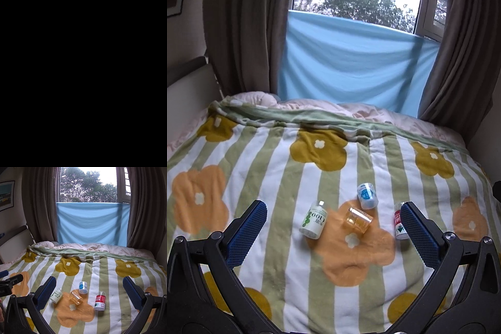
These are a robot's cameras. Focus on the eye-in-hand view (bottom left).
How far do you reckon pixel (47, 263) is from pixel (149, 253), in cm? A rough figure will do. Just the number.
127
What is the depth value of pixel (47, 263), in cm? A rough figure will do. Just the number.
75
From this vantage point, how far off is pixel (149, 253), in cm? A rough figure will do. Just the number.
79
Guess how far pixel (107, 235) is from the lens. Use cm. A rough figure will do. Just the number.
113
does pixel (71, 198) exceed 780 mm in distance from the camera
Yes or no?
yes
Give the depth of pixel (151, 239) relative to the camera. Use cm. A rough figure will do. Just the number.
80
